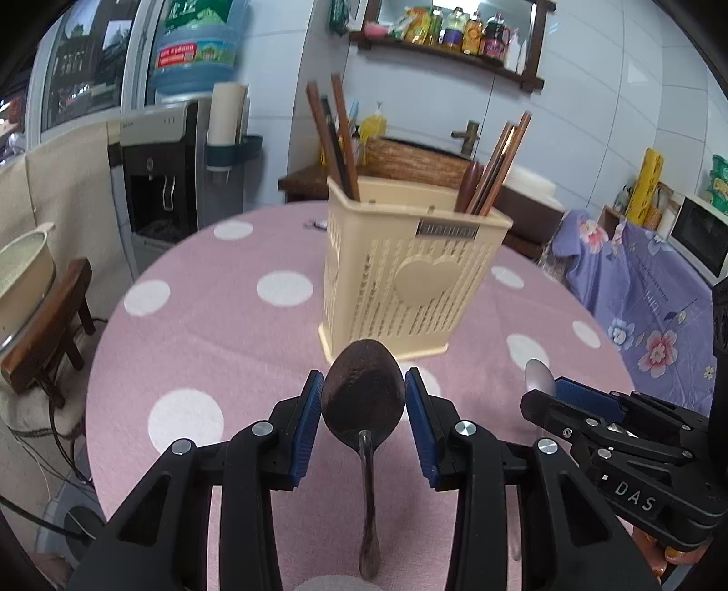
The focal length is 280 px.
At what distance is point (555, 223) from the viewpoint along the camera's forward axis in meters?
0.61

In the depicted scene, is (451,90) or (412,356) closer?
(412,356)

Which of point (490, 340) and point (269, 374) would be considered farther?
point (490, 340)

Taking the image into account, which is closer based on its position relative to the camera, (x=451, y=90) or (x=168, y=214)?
(x=168, y=214)

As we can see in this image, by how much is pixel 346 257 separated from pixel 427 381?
0.15 metres

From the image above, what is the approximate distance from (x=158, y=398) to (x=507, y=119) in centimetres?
128.2

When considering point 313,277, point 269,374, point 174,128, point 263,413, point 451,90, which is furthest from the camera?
point 451,90

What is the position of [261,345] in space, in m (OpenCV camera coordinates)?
(-0.099, 0.040, 0.256)

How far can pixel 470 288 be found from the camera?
0.23 m

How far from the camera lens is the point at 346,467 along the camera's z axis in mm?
180

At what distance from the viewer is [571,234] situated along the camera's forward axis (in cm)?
62.6

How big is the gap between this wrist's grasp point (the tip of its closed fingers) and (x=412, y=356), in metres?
0.15

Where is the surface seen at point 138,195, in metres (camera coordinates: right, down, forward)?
(-0.707, -0.343, 0.607)

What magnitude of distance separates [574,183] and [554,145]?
19.5 centimetres

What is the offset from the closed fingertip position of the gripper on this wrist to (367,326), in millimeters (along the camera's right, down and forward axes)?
(3, -18, 95)

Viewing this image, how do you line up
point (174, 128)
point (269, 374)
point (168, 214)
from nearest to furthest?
point (269, 374) < point (174, 128) < point (168, 214)

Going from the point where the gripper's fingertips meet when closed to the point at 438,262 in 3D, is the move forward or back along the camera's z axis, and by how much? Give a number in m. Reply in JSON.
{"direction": "forward", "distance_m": 0.068}

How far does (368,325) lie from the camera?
226 mm

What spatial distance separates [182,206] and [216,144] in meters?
0.19

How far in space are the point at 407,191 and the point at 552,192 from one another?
59.6 centimetres

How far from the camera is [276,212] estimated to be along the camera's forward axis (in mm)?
510

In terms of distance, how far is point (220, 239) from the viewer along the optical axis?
1.310ft

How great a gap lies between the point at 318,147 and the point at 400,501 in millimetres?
1055

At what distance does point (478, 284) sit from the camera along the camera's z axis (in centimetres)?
23.6

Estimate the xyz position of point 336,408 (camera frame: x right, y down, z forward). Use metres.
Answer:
(-0.011, 0.042, 0.108)

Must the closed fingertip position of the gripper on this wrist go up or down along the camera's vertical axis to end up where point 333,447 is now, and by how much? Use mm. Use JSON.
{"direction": "down", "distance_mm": 73}

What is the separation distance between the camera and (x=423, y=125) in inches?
36.58
